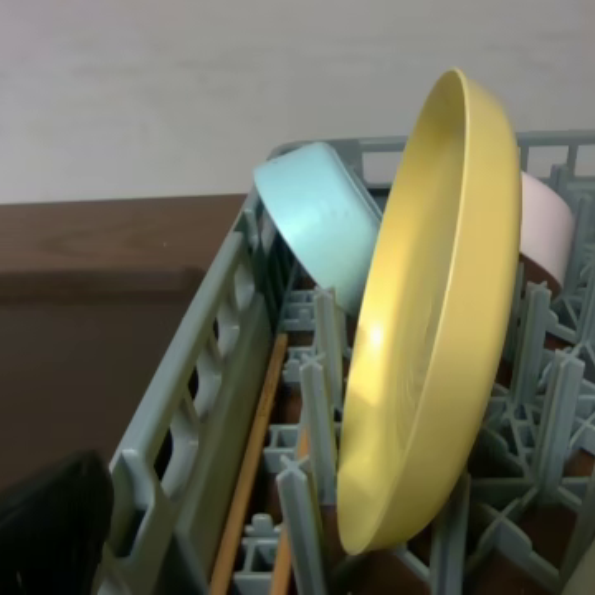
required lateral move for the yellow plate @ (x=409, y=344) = right
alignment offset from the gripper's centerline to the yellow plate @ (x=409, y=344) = 0.8 in to the right; 2.7 in down
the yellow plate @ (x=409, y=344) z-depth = 11.0 in
